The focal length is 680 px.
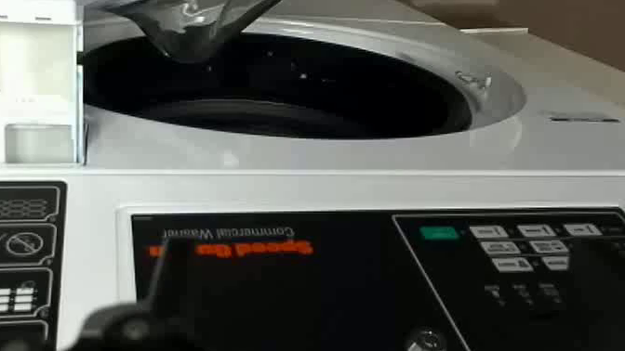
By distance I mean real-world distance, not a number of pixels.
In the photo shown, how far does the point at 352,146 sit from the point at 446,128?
0.754 feet

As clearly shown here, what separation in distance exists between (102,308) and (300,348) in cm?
9.5

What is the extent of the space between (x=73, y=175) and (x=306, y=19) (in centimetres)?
66.5

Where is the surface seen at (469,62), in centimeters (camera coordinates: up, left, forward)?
(14.1, -19.4, 87.7)

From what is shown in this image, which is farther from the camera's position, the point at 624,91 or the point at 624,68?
the point at 624,68

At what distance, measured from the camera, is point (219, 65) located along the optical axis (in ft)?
3.175

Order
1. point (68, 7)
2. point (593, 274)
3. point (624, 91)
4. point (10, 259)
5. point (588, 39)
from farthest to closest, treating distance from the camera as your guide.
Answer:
1. point (588, 39)
2. point (624, 91)
3. point (68, 7)
4. point (10, 259)
5. point (593, 274)

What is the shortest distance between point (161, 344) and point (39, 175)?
351 millimetres

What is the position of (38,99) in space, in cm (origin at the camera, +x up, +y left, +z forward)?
(4.9, 17.7, 42.7)

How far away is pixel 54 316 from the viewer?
31.3 centimetres

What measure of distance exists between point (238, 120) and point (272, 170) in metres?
0.482

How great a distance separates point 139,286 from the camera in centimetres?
34.2

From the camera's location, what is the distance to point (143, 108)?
0.895 metres

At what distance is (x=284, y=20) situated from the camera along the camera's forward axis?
1.005 metres

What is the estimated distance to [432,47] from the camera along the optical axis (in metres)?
0.933

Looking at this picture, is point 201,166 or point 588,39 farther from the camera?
point 588,39

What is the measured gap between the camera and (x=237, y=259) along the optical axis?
381 millimetres

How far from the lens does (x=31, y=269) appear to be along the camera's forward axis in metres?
0.340

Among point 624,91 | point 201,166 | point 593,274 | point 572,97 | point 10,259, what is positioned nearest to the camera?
point 593,274

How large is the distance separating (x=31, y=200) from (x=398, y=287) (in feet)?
0.730

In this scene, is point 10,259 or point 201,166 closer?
point 10,259

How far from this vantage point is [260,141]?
52.1 centimetres

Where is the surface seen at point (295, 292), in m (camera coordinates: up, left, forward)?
(-0.063, 0.010, 0.363)
